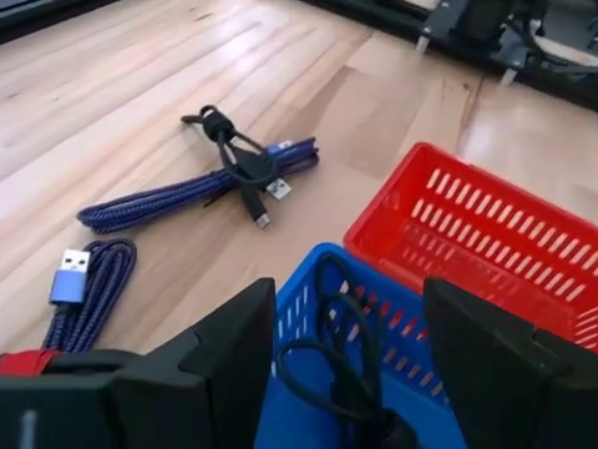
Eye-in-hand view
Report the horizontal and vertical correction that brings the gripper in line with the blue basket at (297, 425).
Left by 1.9cm, then down by 9.6cm
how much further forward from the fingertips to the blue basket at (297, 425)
4.9cm
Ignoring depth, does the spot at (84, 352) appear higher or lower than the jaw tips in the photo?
Lower
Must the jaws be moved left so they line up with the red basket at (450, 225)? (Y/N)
N
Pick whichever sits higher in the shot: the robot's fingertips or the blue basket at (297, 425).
The robot's fingertips
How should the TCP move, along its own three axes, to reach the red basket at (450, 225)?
Right by 8.0cm, then down by 3.5cm, then forward by 16.0cm
